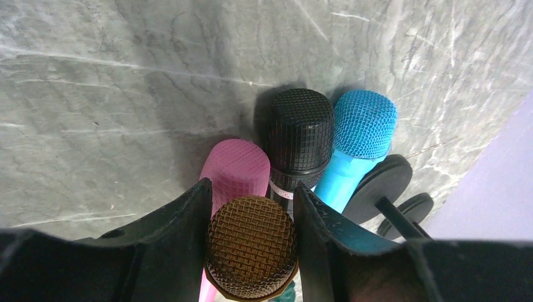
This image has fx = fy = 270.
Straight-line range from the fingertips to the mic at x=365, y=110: 8.7cm.
